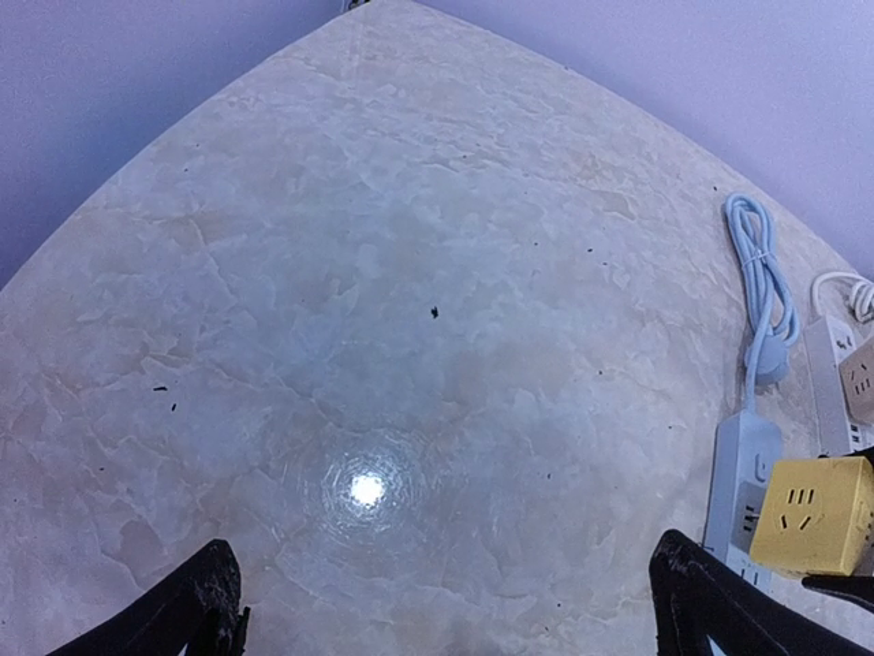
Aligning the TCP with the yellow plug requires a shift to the right.
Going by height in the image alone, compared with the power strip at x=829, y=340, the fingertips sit lower.
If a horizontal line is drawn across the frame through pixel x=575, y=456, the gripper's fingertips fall below it.
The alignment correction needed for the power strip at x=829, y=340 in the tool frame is 34.5 cm to the right and 6.7 cm down.
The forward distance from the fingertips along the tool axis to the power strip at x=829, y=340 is 22.7 cm.
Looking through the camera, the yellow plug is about 17.7 cm away.
